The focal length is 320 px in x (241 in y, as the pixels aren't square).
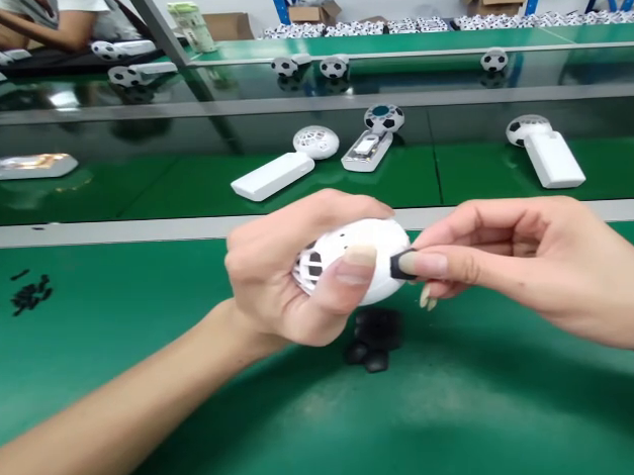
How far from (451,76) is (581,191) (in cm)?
58.8

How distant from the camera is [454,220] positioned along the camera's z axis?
146mm

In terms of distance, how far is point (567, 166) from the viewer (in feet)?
1.031

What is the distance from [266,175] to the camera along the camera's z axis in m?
0.426

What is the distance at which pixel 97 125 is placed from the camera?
1.372m

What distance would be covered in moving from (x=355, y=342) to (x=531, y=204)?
207mm

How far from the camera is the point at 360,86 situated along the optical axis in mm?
776

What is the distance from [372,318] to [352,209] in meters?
0.180

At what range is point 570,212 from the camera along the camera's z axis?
120mm

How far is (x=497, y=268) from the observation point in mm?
130

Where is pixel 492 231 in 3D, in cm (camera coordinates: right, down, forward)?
(9.4, -0.2, 15.7)

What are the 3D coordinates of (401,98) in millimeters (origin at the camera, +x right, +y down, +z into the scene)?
(203, -466, 714)

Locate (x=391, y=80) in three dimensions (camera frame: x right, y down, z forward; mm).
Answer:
(183, -550, 734)

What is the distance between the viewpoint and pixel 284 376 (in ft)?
0.921

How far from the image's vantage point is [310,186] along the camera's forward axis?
1.596 ft
